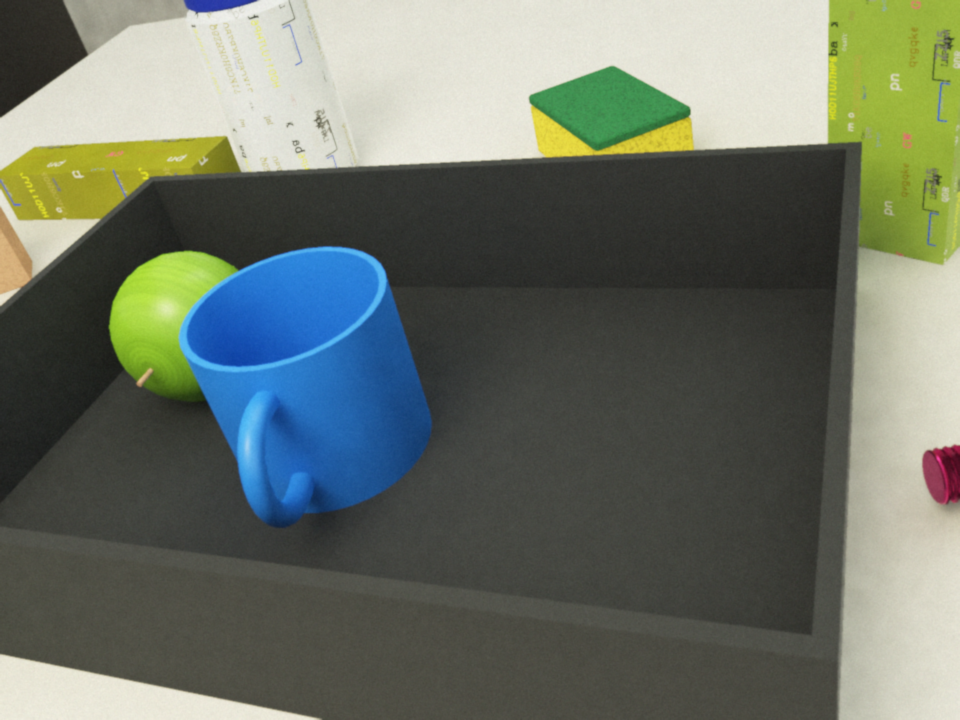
d(the mug located at x=318, y=397, the sponge located at x=608, y=117) - 0.287 m
farther from camera (the spot at pixel x=903, y=58 vs the box located at x=103, y=173) - The box located at x=103, y=173
estimated depth of the mug located at x=318, y=397 - 0.363 m
dist the spot at pixel x=167, y=7 to the box located at x=103, y=173 - 2.471 m
nearer the camera, the sponge located at x=608, y=117 or the spot at pixel x=706, y=51 - The sponge located at x=608, y=117
the spot at pixel x=450, y=255 distance from viewpoint - 0.504 m
nearer item, the spot at pixel x=695, y=276 vs the spot at pixel x=48, y=650 - The spot at pixel x=48, y=650
